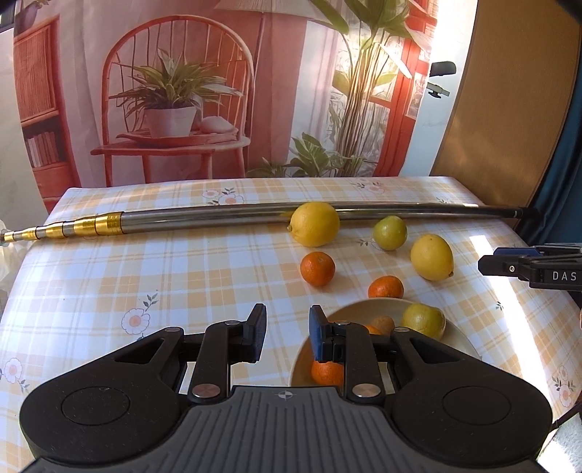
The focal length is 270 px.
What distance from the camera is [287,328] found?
255mm

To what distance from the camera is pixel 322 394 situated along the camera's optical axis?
0.194 ft

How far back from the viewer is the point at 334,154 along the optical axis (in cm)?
76.8

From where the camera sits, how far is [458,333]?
0.230 meters

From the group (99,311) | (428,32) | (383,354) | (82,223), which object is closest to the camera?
(383,354)

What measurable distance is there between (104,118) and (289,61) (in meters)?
0.511

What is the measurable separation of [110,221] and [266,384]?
27.5 centimetres

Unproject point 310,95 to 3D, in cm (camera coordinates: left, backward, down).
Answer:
(-6.6, -64.3, -39.7)

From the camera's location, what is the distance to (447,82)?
0.743 metres

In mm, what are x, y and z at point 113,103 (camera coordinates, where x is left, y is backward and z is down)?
(454, -537, -372)

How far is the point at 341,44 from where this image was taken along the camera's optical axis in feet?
1.804

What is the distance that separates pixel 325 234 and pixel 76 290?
0.305 m

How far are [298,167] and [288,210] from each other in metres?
0.471

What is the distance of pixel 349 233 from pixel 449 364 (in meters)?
0.319

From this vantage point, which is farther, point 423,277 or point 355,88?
point 355,88

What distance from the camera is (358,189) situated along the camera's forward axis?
48.2 centimetres

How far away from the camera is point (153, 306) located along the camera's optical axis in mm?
250

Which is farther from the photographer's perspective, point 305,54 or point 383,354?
point 305,54

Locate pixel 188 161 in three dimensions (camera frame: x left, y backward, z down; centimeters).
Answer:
(27.2, -70.5, -23.4)

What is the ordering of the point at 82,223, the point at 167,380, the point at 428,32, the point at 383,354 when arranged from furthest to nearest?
1. the point at 428,32
2. the point at 82,223
3. the point at 383,354
4. the point at 167,380

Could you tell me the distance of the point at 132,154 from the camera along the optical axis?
0.651 m

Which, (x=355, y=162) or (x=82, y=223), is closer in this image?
(x=82, y=223)

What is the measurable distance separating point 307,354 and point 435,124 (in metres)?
1.235
